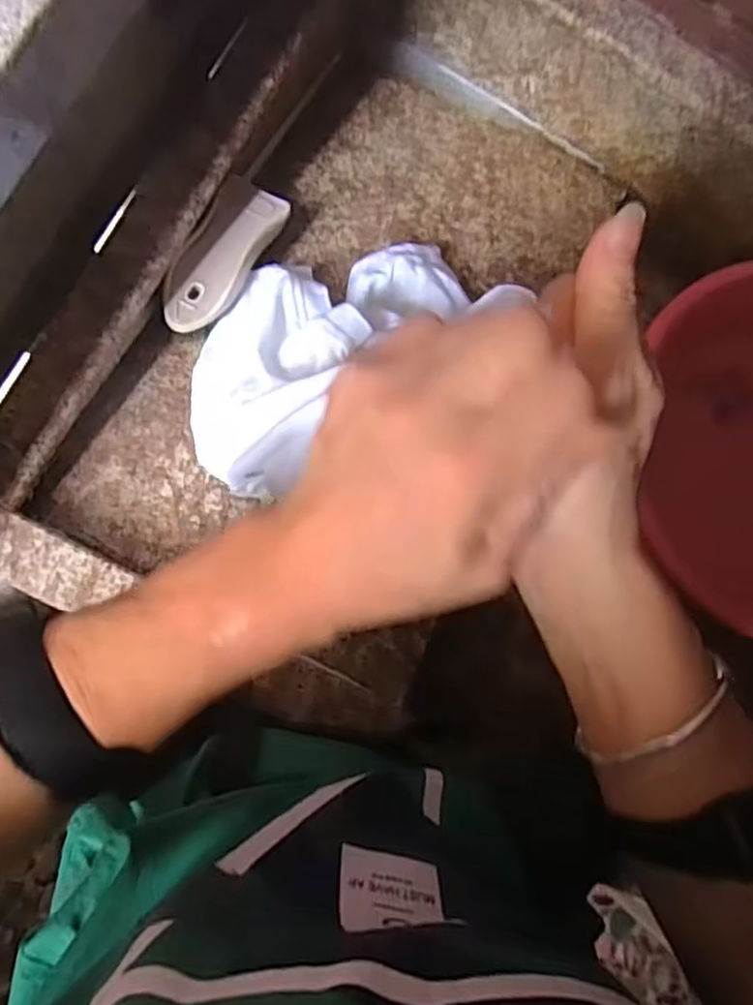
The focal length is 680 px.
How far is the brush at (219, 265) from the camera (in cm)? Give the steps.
Edges: (264, 190), (173, 332)
True size parallel to the image plane: about 12.5 cm
Apparent size = sqrt((264 - 173)^2 + (332 - 190)^2) = 169 px
Depth = focal length * true size / apparent size = 680 * 12.5 / 169 = 50.3 cm
